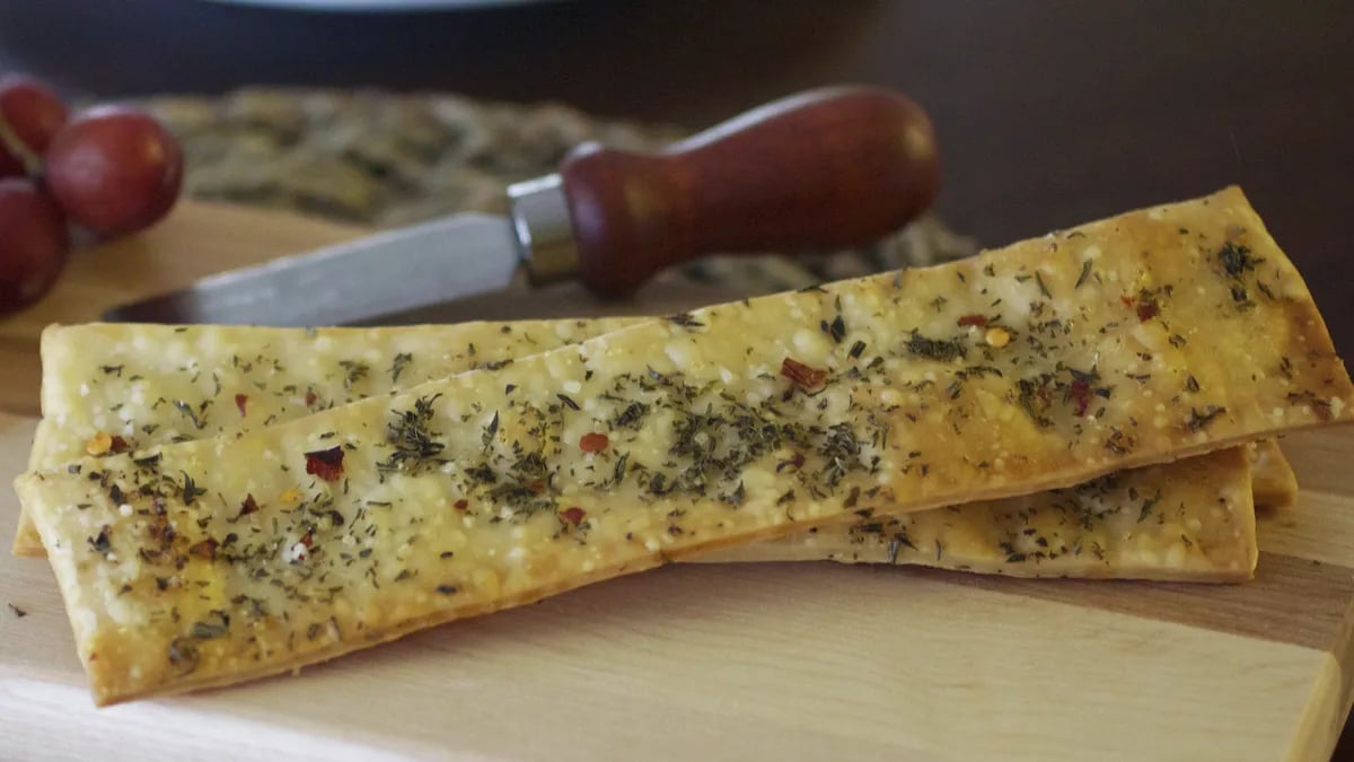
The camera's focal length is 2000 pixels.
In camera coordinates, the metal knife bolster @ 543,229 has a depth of 35.5 cm.
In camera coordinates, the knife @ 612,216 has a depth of 35.3 cm.
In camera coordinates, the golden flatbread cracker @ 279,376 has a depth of 31.3 cm.
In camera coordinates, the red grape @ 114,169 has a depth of 37.4 cm.
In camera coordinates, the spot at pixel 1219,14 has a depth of 47.2 cm.
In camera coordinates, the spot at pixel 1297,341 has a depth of 30.0 cm.
